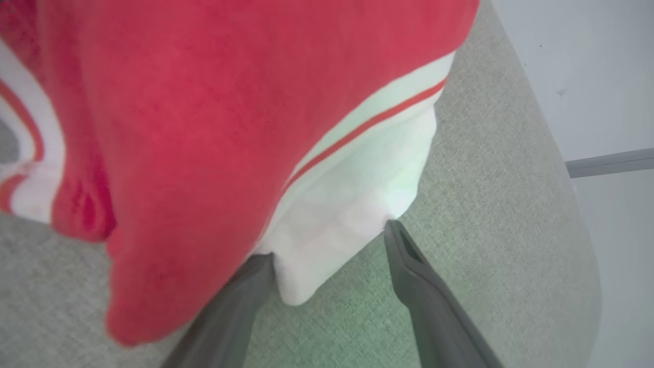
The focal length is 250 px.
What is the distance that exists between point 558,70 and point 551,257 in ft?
0.925

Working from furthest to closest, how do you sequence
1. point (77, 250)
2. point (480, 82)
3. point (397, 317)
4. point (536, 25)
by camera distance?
point (536, 25) > point (480, 82) > point (397, 317) > point (77, 250)

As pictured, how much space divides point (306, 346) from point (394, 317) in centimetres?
4.7

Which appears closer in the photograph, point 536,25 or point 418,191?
point 418,191

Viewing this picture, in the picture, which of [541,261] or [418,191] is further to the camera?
[541,261]

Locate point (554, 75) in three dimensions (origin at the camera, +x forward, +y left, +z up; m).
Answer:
(0.331, -0.312, 0.147)

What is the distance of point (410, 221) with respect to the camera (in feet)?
0.434

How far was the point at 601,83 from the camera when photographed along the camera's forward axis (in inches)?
11.81

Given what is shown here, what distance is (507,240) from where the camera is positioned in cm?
17.2

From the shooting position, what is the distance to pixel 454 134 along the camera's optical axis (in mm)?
154

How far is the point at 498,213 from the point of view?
0.169 m

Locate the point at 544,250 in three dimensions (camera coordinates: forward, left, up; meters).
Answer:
(0.190, -0.169, -0.052)

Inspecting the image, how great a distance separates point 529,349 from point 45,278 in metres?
0.287

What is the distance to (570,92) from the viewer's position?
1.085 ft

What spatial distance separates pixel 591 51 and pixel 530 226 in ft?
0.910

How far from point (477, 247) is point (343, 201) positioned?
0.368 feet

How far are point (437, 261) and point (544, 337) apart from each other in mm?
150

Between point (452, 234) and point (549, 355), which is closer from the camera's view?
point (452, 234)

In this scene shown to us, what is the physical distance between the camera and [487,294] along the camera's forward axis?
0.528 feet

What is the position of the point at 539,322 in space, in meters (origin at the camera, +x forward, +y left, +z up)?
(0.190, -0.168, -0.109)

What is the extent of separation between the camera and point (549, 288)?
0.195 metres

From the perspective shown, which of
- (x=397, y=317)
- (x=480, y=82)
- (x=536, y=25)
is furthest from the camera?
(x=536, y=25)

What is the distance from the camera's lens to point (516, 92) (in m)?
0.184
